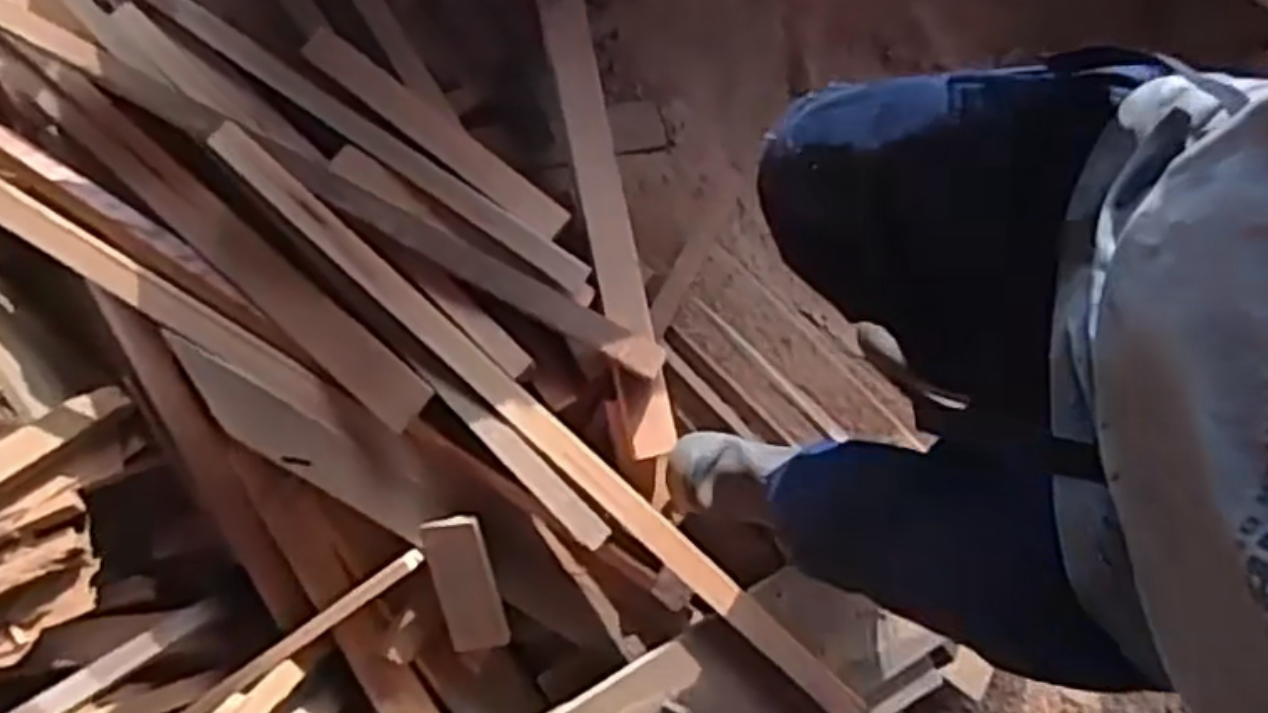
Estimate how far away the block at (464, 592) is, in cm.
131.1
